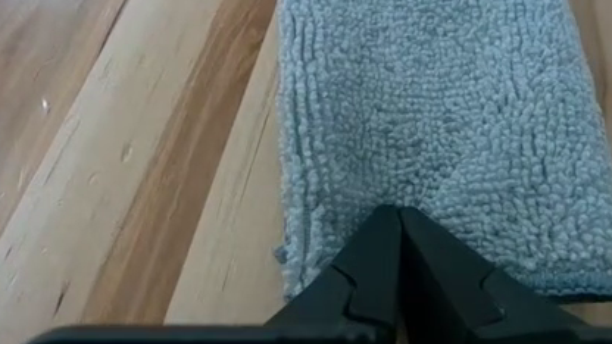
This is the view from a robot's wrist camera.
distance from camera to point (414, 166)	9.9 centimeters
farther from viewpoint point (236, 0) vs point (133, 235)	Point (236, 0)
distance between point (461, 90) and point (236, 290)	6.4 centimeters
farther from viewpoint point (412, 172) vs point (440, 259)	Point (412, 172)
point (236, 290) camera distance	10.0 centimeters
